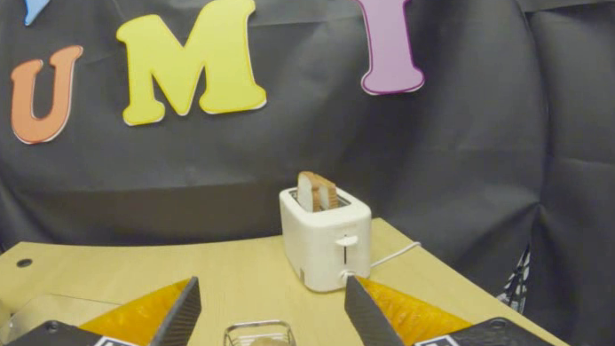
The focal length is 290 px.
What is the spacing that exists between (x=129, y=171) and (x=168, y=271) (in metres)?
0.292

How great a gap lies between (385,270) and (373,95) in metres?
0.413

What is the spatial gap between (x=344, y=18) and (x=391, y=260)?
0.595m

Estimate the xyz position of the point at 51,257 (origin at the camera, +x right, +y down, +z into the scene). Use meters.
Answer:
(-0.686, 0.267, 0.534)

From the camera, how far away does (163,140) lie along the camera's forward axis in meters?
0.608

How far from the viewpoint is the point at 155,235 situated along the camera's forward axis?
26.33 inches

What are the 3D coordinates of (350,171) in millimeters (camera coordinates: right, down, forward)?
(100, -5, 675)

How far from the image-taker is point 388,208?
73.8 centimetres

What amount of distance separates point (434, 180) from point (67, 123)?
38.79 inches

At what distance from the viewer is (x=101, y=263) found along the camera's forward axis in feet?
1.782

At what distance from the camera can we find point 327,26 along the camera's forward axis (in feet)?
1.879

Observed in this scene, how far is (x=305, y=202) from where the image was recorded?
1.761 ft

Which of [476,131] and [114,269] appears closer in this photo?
[114,269]

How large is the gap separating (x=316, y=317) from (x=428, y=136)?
522 mm

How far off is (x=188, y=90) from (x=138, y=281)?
48.4 cm

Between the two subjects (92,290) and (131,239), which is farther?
(131,239)

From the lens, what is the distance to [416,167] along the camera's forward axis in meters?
0.694

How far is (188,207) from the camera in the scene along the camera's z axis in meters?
0.650

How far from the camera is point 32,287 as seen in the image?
380 mm

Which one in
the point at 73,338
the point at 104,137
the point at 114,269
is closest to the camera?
the point at 73,338

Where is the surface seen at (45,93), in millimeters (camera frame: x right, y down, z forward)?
(-741, -273, 559)

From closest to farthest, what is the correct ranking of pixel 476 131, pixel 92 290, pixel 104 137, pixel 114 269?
1. pixel 92 290
2. pixel 114 269
3. pixel 104 137
4. pixel 476 131
